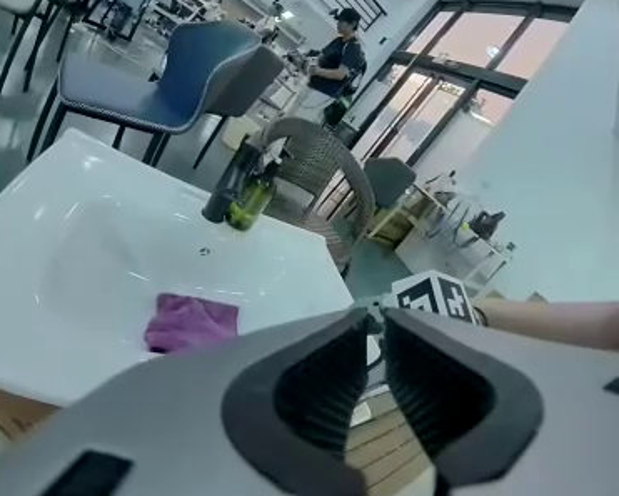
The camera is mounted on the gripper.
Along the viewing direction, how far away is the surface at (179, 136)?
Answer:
1.626 m.
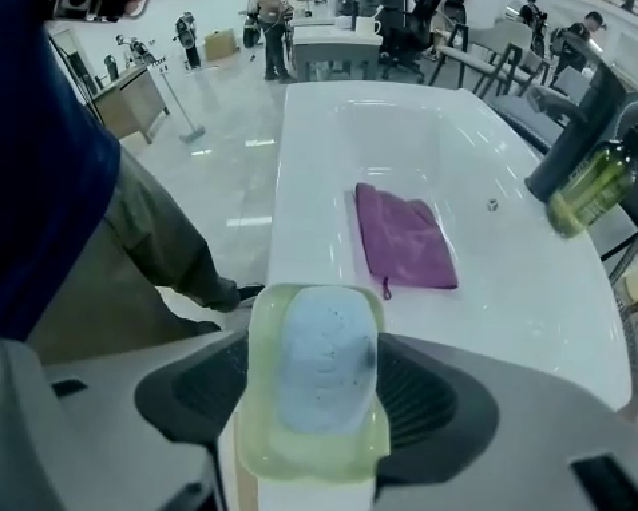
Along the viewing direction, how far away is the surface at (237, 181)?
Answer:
1.262 m.
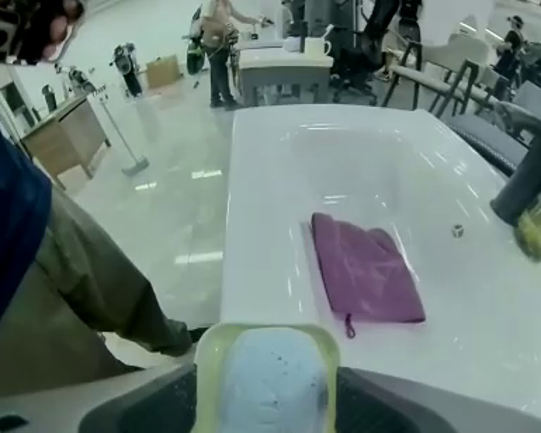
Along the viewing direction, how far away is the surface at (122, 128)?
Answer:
2.491 m.
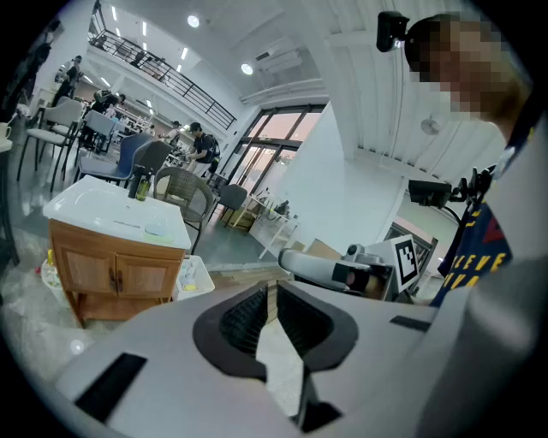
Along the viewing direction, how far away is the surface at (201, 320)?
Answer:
0.048 m.
